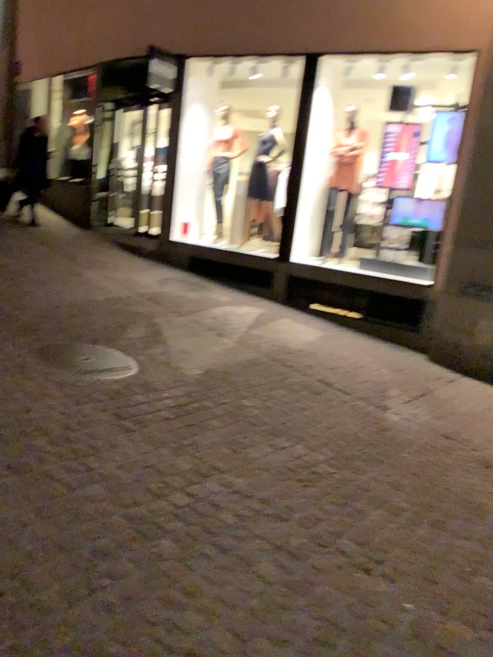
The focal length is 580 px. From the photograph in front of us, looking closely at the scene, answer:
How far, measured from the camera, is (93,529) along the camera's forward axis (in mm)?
2137

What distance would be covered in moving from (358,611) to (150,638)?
78cm

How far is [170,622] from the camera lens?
1.79 meters

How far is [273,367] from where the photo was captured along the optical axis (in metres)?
4.88

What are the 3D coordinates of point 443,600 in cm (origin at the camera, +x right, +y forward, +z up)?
(77, 229, -106)

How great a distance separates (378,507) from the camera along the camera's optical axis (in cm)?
293

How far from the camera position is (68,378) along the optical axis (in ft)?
11.5

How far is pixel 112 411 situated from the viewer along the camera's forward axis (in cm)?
322

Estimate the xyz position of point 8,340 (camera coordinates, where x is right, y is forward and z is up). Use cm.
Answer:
(-160, 389, -8)

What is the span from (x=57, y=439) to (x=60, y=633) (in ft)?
3.94

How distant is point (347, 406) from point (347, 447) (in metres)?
0.83

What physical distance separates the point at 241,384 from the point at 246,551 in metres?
2.06

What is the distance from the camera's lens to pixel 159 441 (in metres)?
3.01

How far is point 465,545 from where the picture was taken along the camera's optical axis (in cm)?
278

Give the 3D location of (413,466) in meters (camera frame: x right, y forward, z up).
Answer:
(1.03, 3.58, -0.85)

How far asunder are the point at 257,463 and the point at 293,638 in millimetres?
1229

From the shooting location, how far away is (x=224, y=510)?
251 centimetres

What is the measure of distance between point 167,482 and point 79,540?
1.97ft
